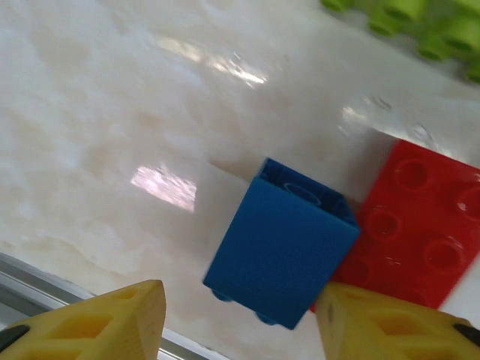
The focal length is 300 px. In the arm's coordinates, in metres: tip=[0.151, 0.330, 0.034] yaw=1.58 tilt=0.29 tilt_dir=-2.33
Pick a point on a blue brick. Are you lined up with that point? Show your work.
Blue brick: pixel (281, 244)
Going straight down, the gripper lands at: (242, 294)
Error right in the image ≈ 0.012 m
Error up in the image ≈ 0.022 m
Image right, in the arm's axes = (cos(yaw), sin(yaw)) = (cos(1.58), sin(1.58)) = (-0.009, 1.000)
Image up, in the arm's axes = (-sin(yaw), cos(yaw)) = (-1.000, -0.009)
Move = error right · image right + error up · image up = 0.012 · (-0.009, 1.000) + 0.022 · (-1.000, -0.009) = (-0.022, 0.012) m
Target = tip + move = (0.151, 0.330) + (-0.022, 0.012) = (0.129, 0.342) m
Distance to move = √((-0.022)² + 0.012²) = 0.025 m
Lined up (within 0.02 m)? 0.025 ≥ 0.02, so no
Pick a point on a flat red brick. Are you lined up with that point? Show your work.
Flat red brick: pixel (420, 225)
Going straight down, the gripper lands at: (242, 294)
Error right in the image ≈ 0.052 m
Error up in the image ≈ 0.024 m
Image right, in the arm's axes = (cos(yaw), sin(yaw)) = (cos(1.58), sin(1.58)) = (-0.009, 1.000)
Image up, in the arm's axes = (-sin(yaw), cos(yaw)) = (-1.000, -0.009)
Move = error right · image right + error up · image up = 0.052 · (-0.009, 1.000) + 0.024 · (-1.000, -0.009) = (-0.024, 0.052) m
Target = tip + move = (0.151, 0.330) + (-0.024, 0.052) = (0.127, 0.382) m
Distance to move = √((-0.024)² + 0.052²) = 0.057 m
Lined up (within 0.02 m)? 0.057 ≥ 0.02, so no
